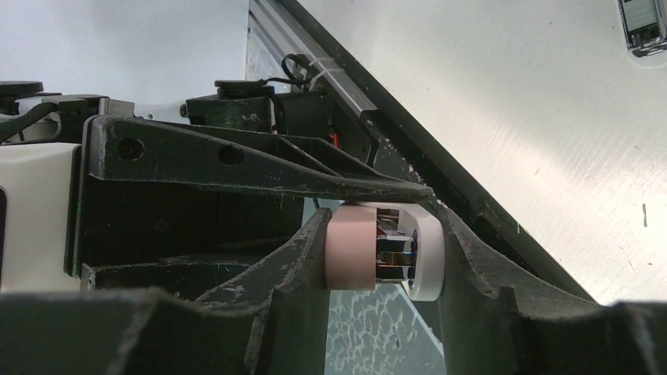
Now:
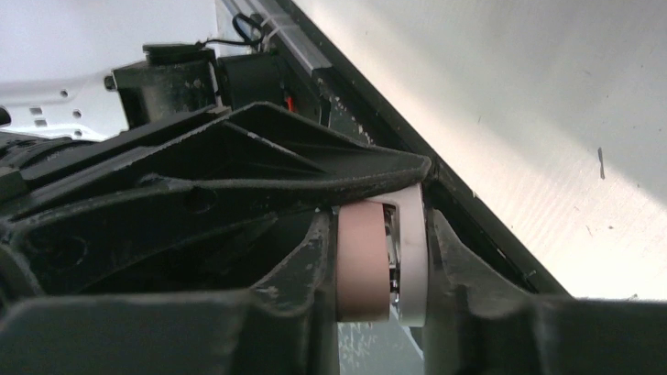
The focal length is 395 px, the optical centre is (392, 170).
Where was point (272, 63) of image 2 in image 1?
[321, 102]
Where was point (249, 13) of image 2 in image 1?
[294, 54]
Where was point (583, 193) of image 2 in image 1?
[627, 236]
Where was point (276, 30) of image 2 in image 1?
[323, 72]
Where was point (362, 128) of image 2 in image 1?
[412, 168]
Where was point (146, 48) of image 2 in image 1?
[217, 83]
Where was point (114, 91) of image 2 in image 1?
[186, 117]
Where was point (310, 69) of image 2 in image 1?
[358, 110]
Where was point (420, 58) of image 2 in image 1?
[481, 116]
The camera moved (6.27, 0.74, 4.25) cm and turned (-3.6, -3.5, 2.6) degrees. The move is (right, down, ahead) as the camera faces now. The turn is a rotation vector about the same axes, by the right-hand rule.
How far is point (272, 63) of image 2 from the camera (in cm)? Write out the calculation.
Match in image 1: (321, 102)
Lens distortion: small
Without the rotation = (321, 102) rotated by (3.6, 3.5, -2.6) degrees = (341, 80)
Parallax in x = 341 - 272 = 69 px
Pixels from centre = 341 - 392 = -51 px
Depth = (focal length * move right - pixels from centre * move ahead) / parallax = (395 * 6.27 - (-51) * 4.25) / 69 = (2476.65 - (-216.75)) / 69 = 2693.4 / 69 = 39.0 cm
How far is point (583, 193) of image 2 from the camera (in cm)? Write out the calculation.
Match in image 1: (627, 236)
Lens distortion: small
Without the rotation = (627, 236) rotated by (3.6, 3.5, -2.6) degrees = (661, 201)
Parallax in x = 661 - 583 = 78 px
Pixels from centre = 661 - 392 = 269 px
Depth = (focal length * move right - pixels from centre * move ahead) / parallax = (395 * 6.27 - 269 * 4.25) / 78 = (2476.65 - 1143.25) / 78 = 1333.4 / 78 = 17.1 cm
